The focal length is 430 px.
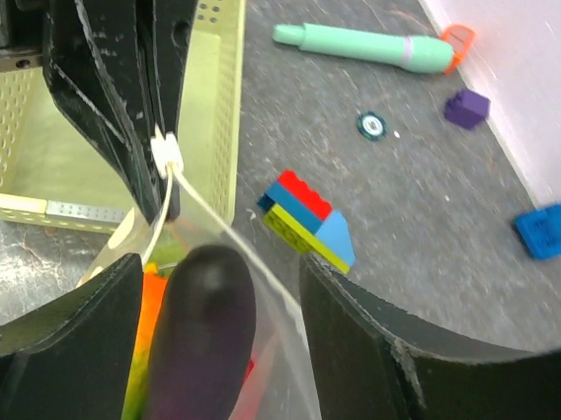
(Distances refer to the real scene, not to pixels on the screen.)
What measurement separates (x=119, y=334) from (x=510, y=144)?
0.624m

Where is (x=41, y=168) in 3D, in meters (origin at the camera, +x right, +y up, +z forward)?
(-0.228, 0.040, 0.383)

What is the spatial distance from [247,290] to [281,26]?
42.2 centimetres

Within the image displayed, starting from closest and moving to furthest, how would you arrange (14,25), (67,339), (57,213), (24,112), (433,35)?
(67,339)
(14,25)
(57,213)
(24,112)
(433,35)

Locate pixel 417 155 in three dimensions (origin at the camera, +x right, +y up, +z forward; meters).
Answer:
(0.166, 0.067, 0.552)

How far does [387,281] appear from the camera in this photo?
474 mm

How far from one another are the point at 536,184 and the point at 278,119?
0.356 meters

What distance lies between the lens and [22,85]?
372 millimetres

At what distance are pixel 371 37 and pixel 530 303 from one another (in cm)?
36.7

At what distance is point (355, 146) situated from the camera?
0.523m

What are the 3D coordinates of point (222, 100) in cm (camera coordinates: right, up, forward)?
(-6.1, 11.5, 44.2)

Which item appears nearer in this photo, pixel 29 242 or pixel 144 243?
pixel 144 243

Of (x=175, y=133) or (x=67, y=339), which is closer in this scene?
(x=67, y=339)

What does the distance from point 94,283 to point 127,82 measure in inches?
3.07

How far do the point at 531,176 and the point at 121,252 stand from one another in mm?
571

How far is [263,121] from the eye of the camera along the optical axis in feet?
1.615

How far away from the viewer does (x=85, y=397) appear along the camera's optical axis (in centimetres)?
8.3

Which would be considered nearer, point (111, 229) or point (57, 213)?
point (57, 213)

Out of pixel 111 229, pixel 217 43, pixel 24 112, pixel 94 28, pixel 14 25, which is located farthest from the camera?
pixel 217 43

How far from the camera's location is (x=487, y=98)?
579 millimetres

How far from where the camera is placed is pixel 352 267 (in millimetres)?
465

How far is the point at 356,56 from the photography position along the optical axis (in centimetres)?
55.7

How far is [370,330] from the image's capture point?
83 millimetres
